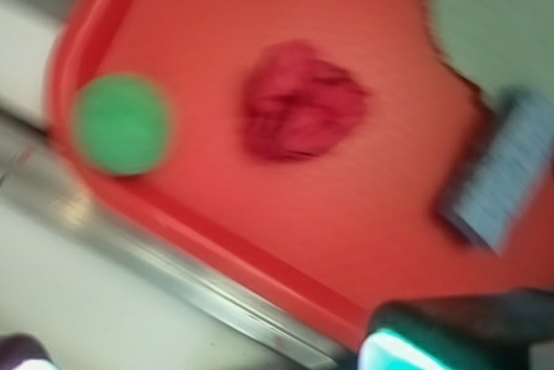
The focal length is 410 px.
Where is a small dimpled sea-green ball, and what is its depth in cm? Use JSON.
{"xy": [126, 123], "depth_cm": 19.1}
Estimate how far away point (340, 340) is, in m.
0.218
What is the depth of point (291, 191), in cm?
22.2
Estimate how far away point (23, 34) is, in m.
0.211
